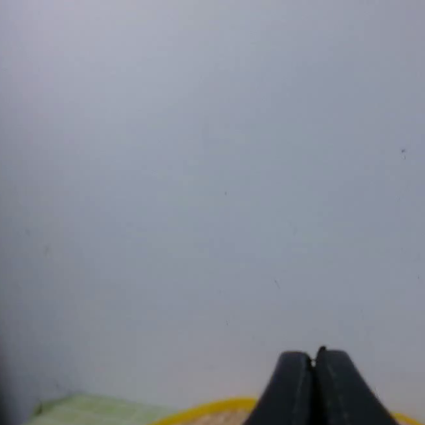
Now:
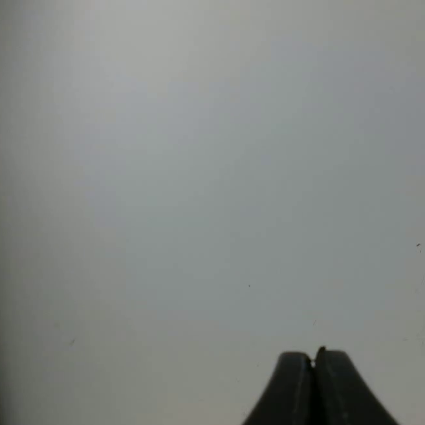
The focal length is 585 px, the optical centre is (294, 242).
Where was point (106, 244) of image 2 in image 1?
[71, 150]
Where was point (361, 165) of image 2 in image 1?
[344, 66]
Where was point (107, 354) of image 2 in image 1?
[83, 263]
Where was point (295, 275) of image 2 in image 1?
[274, 184]
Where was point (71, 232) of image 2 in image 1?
[32, 136]
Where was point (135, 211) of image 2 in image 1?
[99, 115]
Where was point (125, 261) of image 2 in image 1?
[93, 168]
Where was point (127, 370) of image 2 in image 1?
[105, 279]
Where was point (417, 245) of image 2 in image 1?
[402, 154]
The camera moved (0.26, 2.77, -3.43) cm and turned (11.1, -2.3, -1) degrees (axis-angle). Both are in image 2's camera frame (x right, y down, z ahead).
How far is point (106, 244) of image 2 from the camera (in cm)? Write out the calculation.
Same point in image 1: (71, 150)
Lens distortion: small
With the camera's turn undone = (71, 150) rotated by (-11.1, 2.3, 1) degrees = (101, 261)
Parallax in y = 261 - 244 = 17 px
Pixels from centre = 261 - 242 = 19 px
Depth = (focal length × move down - pixels from centre × move ahead) / parallax = (585 × 2.77 - 19 × (-3.43)) / 17 = (1620.45 - (-65.17)) / 17 = 1685.62 / 17 = 99.2 cm
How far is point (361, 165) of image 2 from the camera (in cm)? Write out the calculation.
Same point in image 1: (344, 66)
Lens distortion: small
With the camera's turn undone = (344, 66) rotated by (-11.1, 2.3, 1) degrees = (367, 185)
Parallax in y = 185 - 165 = 20 px
Pixels from centre = 185 - 242 = -57 px
Depth = (focal length × move down - pixels from centre × move ahead) / parallax = (585 × 2.77 - (-57) × (-3.43)) / 20 = (1620.45 - 195.51) / 20 = 1424.94 / 20 = 71.2 cm
